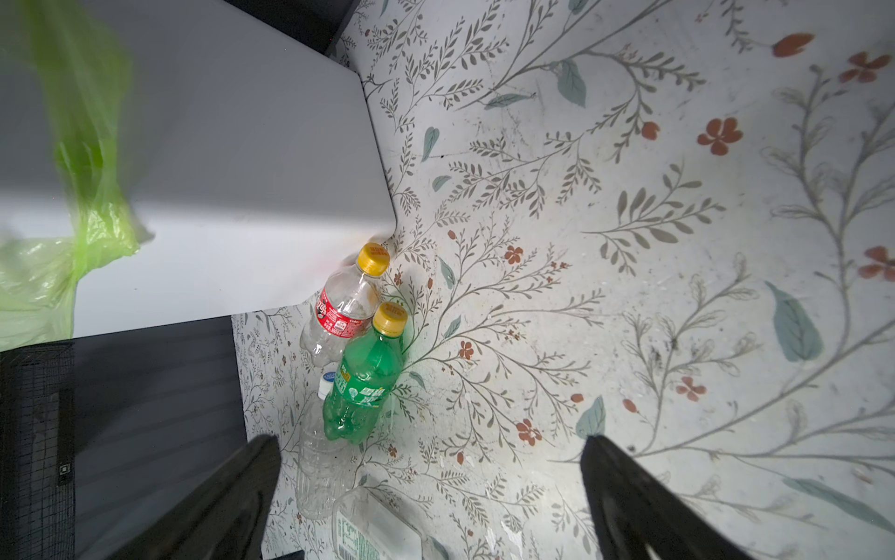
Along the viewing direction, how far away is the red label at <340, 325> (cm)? About 32.4 cm.
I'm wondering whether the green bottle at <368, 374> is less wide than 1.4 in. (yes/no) No.
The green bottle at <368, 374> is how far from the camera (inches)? About 11.5 in.
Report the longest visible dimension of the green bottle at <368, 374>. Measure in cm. About 14.7 cm.
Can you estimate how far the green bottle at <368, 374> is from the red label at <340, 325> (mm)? About 60 mm.
